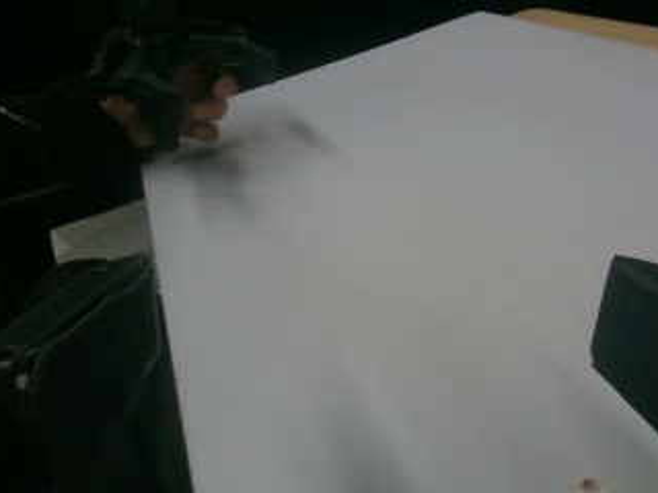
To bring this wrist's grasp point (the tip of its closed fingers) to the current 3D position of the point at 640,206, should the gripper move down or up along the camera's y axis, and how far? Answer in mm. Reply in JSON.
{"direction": "up", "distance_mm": 31}

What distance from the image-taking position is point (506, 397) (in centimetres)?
19.8

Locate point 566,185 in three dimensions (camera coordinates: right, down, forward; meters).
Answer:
(0.161, -0.041, 0.303)

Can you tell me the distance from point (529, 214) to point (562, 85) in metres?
0.203

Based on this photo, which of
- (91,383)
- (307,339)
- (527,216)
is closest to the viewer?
(91,383)

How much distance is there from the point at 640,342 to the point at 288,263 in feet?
0.775

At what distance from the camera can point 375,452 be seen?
0.192m

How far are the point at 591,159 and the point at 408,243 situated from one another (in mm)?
153

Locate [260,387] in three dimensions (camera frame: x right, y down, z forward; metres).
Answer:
(-0.035, 0.072, 0.229)

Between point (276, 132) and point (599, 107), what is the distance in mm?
295

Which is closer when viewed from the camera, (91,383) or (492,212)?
(91,383)

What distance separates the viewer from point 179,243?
344 millimetres

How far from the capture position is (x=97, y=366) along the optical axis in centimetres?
6.7

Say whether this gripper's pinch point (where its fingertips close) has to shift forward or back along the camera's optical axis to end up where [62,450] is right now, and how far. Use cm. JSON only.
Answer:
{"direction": "back", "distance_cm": 5.4}

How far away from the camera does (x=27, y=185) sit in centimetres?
43.3

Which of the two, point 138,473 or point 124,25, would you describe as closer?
point 138,473

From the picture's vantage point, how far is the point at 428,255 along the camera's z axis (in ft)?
0.910

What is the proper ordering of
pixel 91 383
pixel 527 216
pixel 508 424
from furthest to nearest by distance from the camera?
1. pixel 527 216
2. pixel 508 424
3. pixel 91 383

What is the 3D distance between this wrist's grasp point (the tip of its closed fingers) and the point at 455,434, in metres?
0.117

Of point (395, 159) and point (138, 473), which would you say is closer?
point (138, 473)

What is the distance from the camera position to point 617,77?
40.8 cm

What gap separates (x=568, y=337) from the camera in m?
0.215

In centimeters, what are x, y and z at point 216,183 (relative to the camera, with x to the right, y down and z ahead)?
(-10.1, -5.7, 40.4)

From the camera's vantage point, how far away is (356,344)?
238mm

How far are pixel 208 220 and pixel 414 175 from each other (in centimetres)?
16.8

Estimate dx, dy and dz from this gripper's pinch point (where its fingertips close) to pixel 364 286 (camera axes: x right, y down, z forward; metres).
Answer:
(0.013, 0.018, 0.157)

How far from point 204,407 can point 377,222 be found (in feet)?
0.535
